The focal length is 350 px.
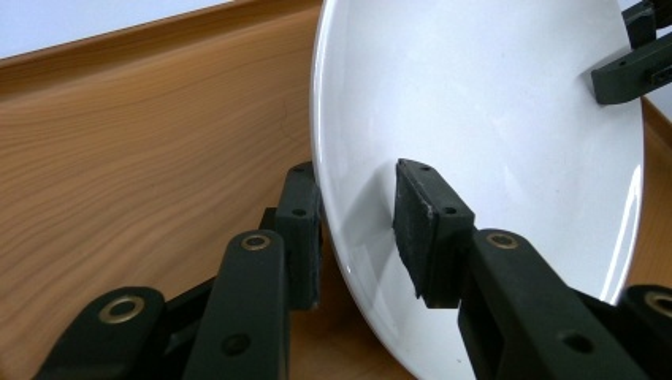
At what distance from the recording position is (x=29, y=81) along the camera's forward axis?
0.13 m

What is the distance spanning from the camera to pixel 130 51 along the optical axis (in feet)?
0.47

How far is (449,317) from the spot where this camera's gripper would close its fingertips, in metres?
0.05

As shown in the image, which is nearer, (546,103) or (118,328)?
(118,328)

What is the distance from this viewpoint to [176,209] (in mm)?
128

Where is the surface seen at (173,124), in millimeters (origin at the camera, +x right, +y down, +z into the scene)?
(-67, -27, 141)

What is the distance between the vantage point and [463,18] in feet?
0.45

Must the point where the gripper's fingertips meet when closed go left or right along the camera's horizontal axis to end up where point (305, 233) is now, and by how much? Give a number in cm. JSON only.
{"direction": "left", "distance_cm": 1.7}

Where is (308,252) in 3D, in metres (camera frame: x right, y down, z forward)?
(-0.007, 0.015, 0.081)

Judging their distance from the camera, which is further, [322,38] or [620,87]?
[620,87]

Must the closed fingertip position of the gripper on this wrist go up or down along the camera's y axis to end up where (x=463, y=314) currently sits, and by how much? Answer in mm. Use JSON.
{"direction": "down", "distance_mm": 27}

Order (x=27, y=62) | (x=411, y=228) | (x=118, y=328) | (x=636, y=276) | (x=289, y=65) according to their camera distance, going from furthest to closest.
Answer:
(x=636, y=276) > (x=289, y=65) > (x=27, y=62) > (x=411, y=228) > (x=118, y=328)

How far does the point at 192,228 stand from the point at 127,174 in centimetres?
3.2

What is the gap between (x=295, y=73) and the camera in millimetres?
172

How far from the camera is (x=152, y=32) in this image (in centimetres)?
14.7

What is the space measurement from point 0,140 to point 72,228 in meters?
0.04

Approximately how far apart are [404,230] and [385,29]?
64 millimetres

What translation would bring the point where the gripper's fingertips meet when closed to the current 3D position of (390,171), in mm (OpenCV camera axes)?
(9, -8, 7)

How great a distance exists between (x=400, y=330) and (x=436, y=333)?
0.059 ft

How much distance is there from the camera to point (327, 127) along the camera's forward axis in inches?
3.82

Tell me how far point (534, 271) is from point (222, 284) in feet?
0.19

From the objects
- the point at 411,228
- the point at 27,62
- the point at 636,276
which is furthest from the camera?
the point at 636,276

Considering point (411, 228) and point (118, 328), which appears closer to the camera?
point (118, 328)

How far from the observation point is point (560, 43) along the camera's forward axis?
167 millimetres

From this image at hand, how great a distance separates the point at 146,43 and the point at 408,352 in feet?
0.52

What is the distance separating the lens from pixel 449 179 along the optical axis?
141 mm

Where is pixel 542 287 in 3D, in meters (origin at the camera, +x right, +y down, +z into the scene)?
(0.037, 0.017, 0.061)
